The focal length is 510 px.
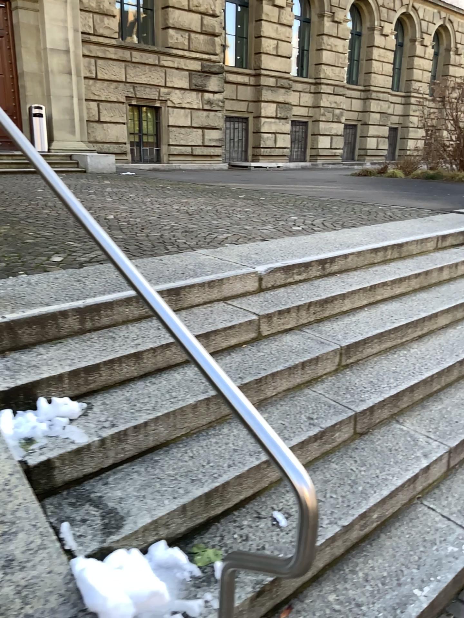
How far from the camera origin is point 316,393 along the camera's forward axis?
258cm

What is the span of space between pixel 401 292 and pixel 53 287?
2393 millimetres

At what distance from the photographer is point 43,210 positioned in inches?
194

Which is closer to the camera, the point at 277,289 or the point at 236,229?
the point at 277,289

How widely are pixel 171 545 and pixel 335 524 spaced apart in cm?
61

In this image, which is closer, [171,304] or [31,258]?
[171,304]

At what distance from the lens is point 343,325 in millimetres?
3117

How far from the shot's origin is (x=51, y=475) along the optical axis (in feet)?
5.86

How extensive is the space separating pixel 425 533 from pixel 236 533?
814 millimetres

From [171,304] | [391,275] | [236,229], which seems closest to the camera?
[171,304]

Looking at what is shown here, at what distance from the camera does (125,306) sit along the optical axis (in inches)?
102

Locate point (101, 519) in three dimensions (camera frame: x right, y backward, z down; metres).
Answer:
(-0.43, -1.68, 0.71)

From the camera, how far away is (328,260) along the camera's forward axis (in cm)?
378

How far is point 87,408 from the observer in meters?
2.06

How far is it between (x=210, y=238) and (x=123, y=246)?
75 centimetres

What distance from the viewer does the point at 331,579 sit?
1821mm

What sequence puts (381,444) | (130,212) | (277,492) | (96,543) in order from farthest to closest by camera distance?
(130,212), (381,444), (277,492), (96,543)

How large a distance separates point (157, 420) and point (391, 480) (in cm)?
103

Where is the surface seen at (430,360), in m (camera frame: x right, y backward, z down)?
(1.21, -3.10, 0.35)

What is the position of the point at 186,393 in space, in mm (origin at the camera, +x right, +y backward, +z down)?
(-197, -2234, 400)

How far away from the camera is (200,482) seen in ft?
6.19

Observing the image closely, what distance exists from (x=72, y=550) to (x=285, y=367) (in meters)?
1.34

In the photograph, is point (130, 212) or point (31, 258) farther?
point (130, 212)
